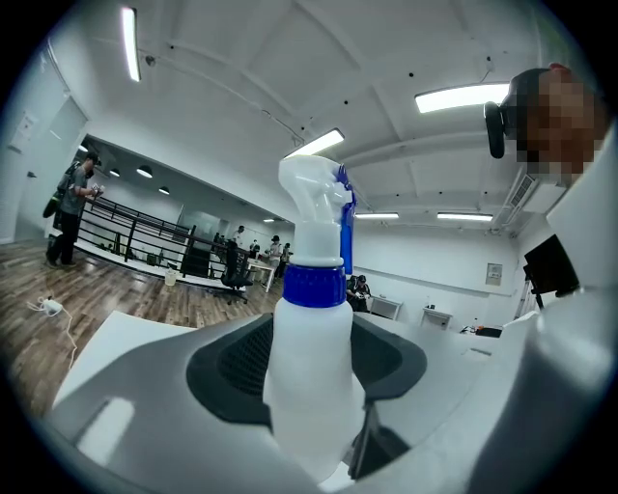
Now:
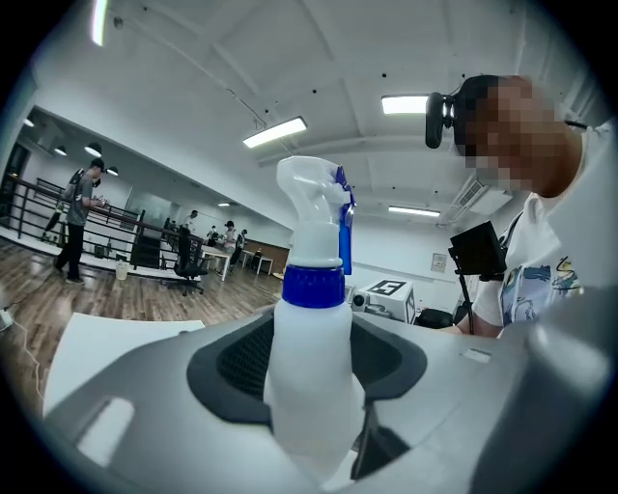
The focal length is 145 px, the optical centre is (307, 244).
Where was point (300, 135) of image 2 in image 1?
[338, 147]
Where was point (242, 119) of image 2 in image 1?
[280, 137]
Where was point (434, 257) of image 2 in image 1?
[488, 267]
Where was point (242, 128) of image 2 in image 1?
[281, 147]
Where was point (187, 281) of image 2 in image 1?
[233, 290]
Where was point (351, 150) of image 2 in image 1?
[391, 156]
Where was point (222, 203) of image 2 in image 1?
[267, 218]
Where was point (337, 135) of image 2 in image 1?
[375, 143]
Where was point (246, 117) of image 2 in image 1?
[284, 135]
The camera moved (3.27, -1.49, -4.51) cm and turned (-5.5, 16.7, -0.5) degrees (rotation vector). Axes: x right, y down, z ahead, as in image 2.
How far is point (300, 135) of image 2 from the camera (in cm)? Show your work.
Same point in image 1: (338, 147)
Lens distortion: too large to triangulate
Depth by eye ≈ 250.7 cm
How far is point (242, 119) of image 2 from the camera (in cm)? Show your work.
Same point in image 1: (280, 137)
Lens distortion: too large to triangulate
Depth by eye ≈ 219.7 cm
